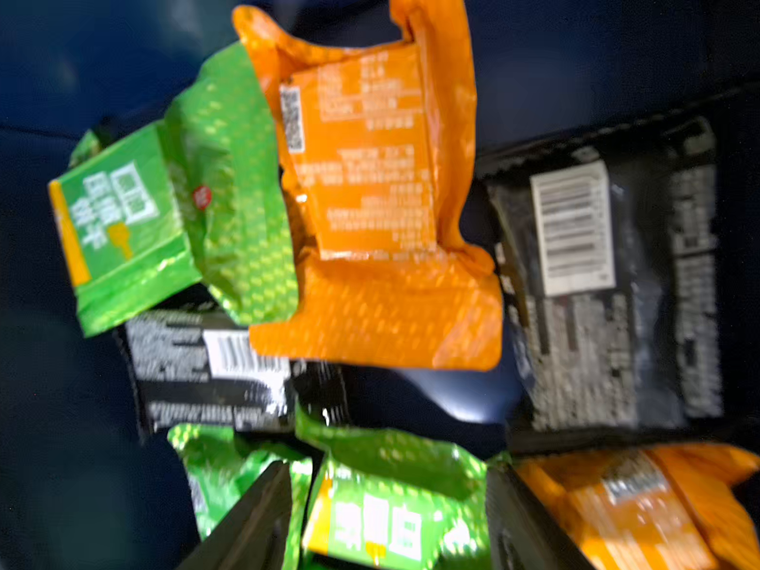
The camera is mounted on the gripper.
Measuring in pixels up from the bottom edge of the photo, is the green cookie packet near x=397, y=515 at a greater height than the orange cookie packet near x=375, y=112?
No
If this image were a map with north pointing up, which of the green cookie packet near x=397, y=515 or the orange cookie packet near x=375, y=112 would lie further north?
The orange cookie packet
